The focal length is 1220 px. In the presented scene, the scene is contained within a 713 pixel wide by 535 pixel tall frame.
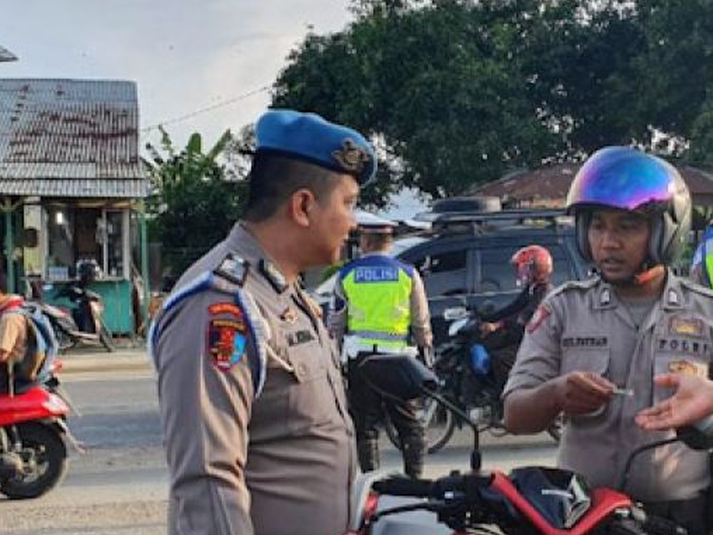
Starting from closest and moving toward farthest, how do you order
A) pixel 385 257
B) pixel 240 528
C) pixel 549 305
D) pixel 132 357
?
1. pixel 240 528
2. pixel 549 305
3. pixel 385 257
4. pixel 132 357

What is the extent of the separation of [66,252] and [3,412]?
1381cm

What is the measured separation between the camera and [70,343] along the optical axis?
1940 cm

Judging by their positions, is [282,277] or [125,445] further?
[125,445]

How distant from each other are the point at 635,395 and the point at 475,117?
76.1 ft

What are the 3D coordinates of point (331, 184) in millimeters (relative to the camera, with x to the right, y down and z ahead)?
(-45, -164, 2495)

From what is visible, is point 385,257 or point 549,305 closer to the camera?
point 549,305

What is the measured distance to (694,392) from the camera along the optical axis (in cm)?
259

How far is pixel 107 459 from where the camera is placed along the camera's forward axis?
9.24 m

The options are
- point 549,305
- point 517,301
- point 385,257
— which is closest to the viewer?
point 549,305

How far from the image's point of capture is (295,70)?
31646mm

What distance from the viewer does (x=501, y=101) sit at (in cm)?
2574

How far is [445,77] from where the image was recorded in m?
25.8

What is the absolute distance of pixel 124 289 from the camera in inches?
824

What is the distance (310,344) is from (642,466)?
3.03 ft

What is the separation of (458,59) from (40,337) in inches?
755

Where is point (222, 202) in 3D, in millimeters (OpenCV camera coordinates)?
(-3183, -1530, 30549)

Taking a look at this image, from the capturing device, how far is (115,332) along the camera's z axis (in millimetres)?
20991

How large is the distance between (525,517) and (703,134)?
20.3 metres

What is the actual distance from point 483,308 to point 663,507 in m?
7.40

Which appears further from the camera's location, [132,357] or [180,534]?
[132,357]

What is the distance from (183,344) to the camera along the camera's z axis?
2.28 metres

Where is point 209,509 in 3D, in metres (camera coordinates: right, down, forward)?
(-0.26, 0.43, 2.20)
